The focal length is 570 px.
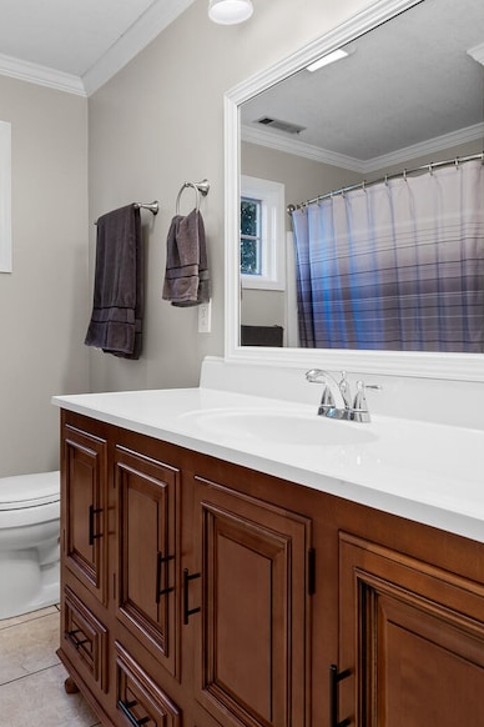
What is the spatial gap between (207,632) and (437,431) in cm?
59

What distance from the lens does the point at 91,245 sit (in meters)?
2.99

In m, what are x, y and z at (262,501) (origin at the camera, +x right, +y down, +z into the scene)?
(0.03, 0.22, 0.92)

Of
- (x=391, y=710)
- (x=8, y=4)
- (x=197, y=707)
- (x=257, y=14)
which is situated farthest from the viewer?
(x=8, y=4)

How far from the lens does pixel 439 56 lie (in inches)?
48.4

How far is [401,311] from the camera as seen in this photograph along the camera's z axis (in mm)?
1357

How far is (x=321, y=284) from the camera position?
5.16ft

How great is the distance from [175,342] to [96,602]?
100cm

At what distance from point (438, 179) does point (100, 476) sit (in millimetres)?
1087

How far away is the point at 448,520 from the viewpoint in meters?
0.62

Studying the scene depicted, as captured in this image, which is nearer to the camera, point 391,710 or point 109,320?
point 391,710

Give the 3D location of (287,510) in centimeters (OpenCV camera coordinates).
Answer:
(7, 22, 87)

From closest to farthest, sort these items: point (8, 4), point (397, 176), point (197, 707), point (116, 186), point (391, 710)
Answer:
point (391, 710), point (197, 707), point (397, 176), point (8, 4), point (116, 186)

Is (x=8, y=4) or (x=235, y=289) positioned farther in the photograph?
(x=8, y=4)

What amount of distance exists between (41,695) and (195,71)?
2120 millimetres

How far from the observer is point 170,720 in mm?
1200

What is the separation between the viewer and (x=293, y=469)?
825mm

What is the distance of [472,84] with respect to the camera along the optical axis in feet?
3.81

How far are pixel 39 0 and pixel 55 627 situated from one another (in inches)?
94.5

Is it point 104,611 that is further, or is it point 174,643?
point 104,611

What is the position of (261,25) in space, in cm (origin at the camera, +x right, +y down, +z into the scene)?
(6, -105, 170)

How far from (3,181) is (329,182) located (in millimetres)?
1858

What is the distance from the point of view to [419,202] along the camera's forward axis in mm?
1306
